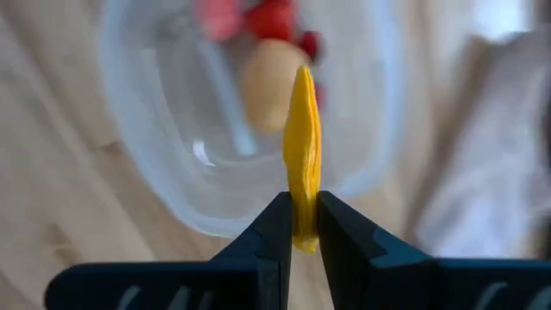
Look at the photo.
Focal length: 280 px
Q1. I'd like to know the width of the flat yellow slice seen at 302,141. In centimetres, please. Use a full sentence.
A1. The true width of the flat yellow slice seen at 302,141 is 1.4 centimetres.

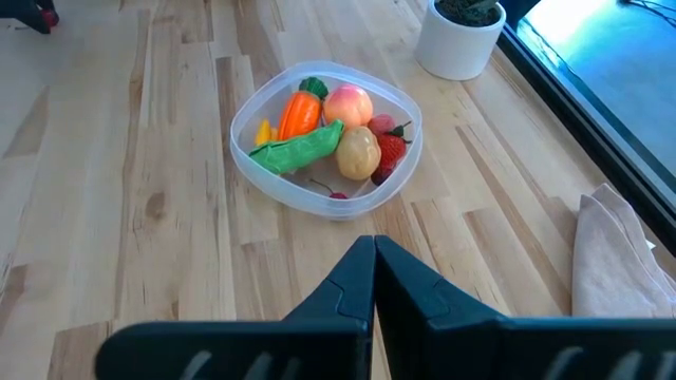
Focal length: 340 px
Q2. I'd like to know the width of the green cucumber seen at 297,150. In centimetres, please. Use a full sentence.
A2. The true width of the green cucumber seen at 297,150 is 3.1 centimetres.

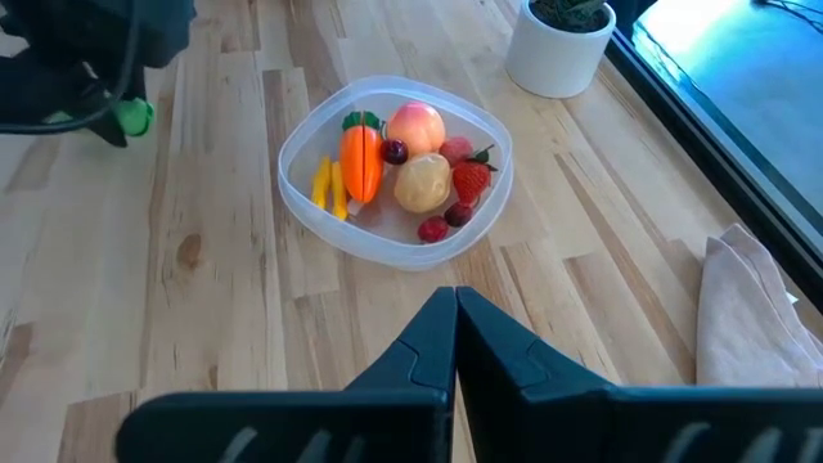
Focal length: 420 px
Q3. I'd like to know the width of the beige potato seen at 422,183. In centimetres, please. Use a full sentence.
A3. The true width of the beige potato seen at 422,183 is 4.6 centimetres.

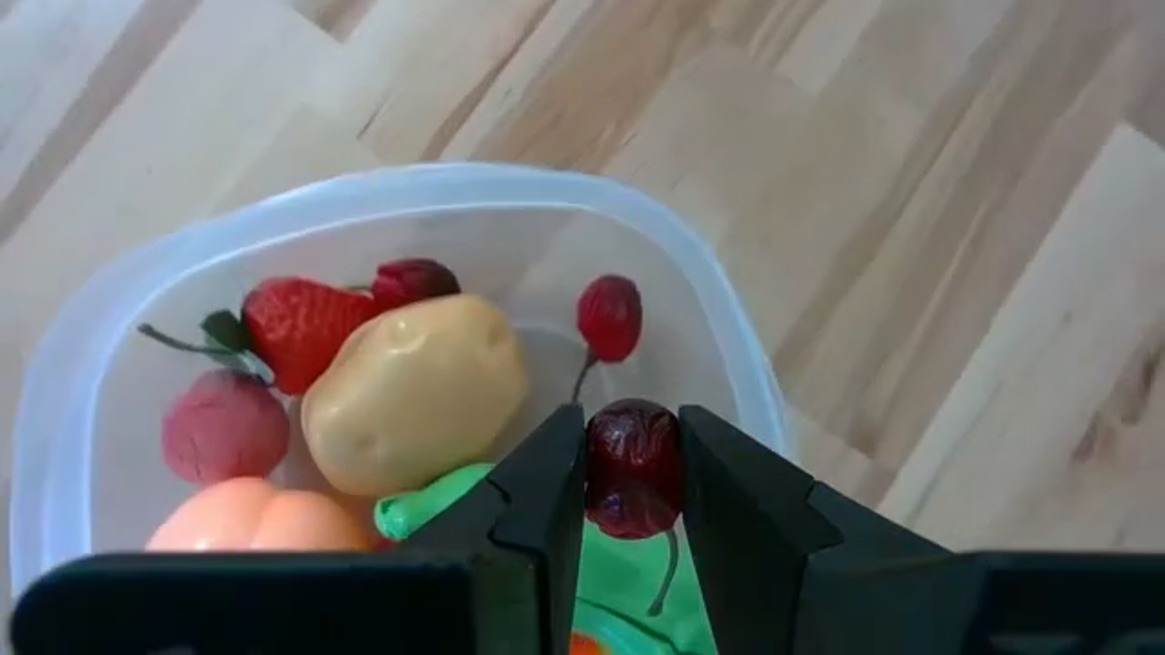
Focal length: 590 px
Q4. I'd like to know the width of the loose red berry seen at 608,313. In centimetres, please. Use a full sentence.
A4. The true width of the loose red berry seen at 608,313 is 1.7 centimetres.

